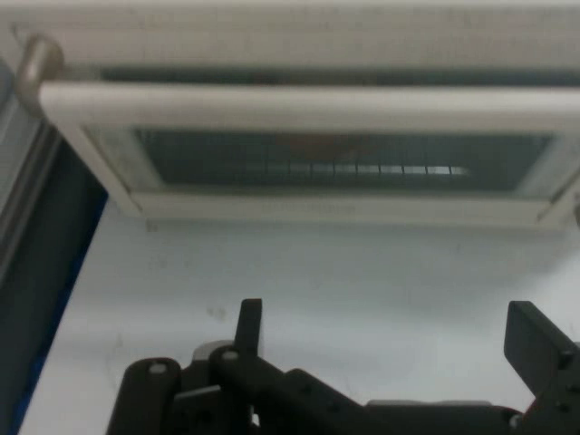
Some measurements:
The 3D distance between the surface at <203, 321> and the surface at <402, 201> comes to 23.0 cm.
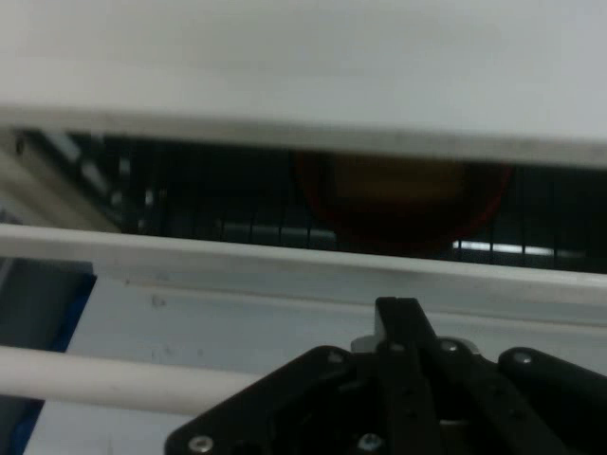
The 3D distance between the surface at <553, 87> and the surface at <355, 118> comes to 6.5 cm.
